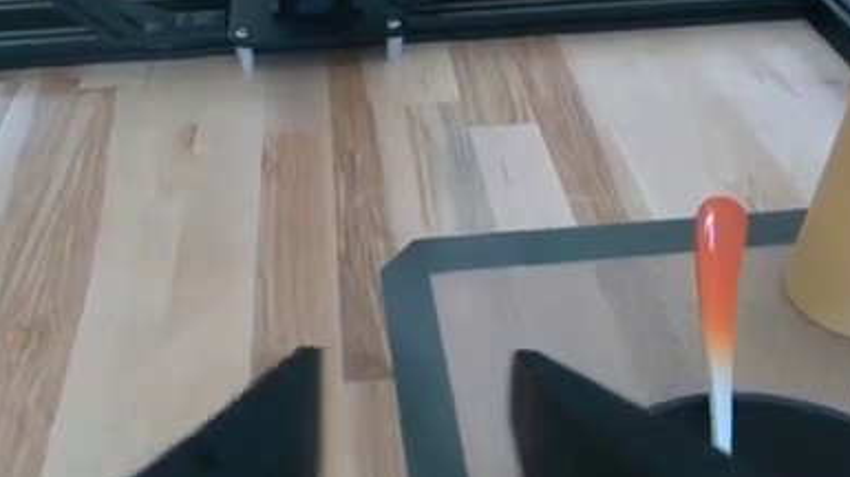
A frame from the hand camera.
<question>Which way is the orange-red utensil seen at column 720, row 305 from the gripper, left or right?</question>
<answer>Right</answer>
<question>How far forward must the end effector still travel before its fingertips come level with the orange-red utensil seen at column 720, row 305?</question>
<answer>0.113 m</answer>
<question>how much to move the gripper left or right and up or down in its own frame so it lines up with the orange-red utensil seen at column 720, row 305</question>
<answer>0.108 m right, 0.039 m down</answer>
